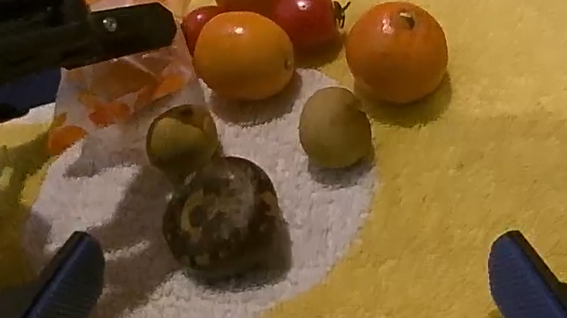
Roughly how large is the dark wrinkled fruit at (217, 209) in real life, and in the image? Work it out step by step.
Actual span ≈ 3.8 cm
Edge pixels: (206, 165), (236, 276)
Apparent span = √((236 − 206)² + (276 − 165)²) = 115 px
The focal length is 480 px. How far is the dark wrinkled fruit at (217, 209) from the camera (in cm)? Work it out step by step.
Distance from the camera = focal length × actual span / apparent span = 480 × 3.8 / 115 = 15.9 cm
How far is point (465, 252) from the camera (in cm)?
14.2
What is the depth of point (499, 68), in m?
0.19
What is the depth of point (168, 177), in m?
0.19
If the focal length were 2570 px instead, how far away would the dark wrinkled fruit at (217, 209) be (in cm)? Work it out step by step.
Distance from the camera = focal length × actual span / apparent span = 2570 × 3.8 / 115 = 84.9 cm
